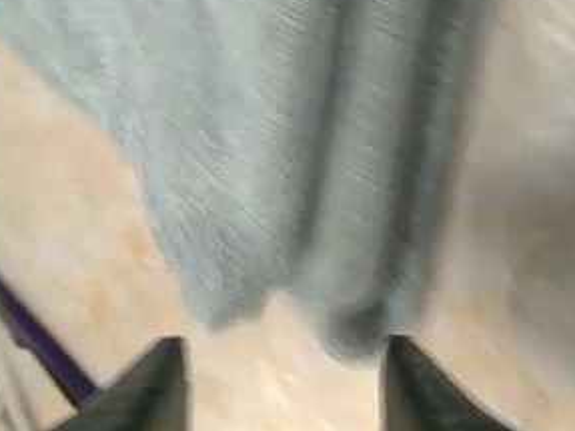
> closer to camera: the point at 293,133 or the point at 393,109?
The point at 393,109
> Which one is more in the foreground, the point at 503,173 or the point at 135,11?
The point at 503,173
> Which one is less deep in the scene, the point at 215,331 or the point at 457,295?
The point at 457,295
